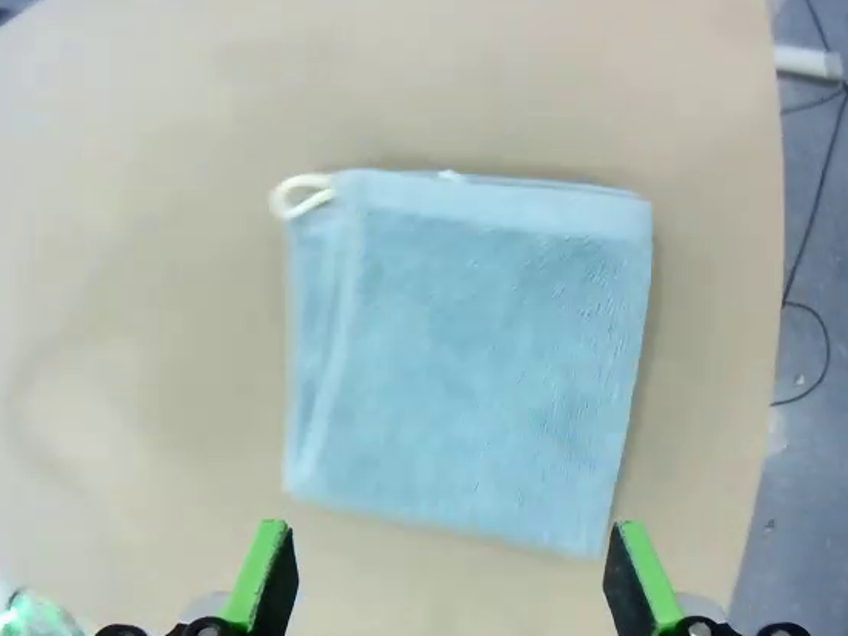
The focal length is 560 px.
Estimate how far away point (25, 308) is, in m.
0.369
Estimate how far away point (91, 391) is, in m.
0.359
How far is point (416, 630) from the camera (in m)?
0.324
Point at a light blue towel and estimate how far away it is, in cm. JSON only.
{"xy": [470, 308], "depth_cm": 26.4}
